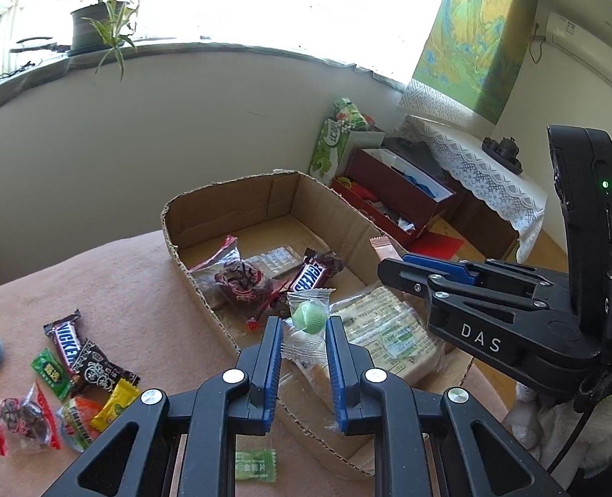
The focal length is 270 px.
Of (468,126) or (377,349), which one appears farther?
(468,126)

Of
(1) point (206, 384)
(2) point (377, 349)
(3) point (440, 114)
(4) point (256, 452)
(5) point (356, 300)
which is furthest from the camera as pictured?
(3) point (440, 114)

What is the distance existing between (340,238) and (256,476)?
0.786 ft

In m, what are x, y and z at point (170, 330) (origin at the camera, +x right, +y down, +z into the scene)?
(-0.112, 0.067, 0.196)

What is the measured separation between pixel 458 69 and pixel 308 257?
1306 millimetres

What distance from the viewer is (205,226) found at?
26.3 centimetres

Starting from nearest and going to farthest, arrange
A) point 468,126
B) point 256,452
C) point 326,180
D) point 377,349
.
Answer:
point 256,452 → point 377,349 → point 326,180 → point 468,126

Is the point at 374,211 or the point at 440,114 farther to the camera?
the point at 440,114

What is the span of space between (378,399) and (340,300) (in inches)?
7.52

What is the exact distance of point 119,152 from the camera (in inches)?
19.06

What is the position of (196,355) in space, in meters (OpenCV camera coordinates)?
(-0.086, 0.083, 0.187)

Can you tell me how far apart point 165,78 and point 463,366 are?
68.5cm

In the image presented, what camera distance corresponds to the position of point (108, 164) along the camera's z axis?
0.48 metres

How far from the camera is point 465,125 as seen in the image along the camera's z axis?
1.32 m

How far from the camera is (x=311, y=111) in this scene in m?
0.75

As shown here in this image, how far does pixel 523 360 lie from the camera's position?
0.07 metres

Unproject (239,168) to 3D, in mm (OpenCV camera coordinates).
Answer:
(-193, -232, 749)

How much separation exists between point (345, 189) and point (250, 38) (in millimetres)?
518

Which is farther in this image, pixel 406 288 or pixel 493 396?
pixel 493 396

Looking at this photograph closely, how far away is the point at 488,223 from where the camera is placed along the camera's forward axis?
1.16m

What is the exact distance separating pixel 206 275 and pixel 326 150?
2.406ft

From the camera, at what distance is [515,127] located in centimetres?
147.7

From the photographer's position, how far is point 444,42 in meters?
0.77
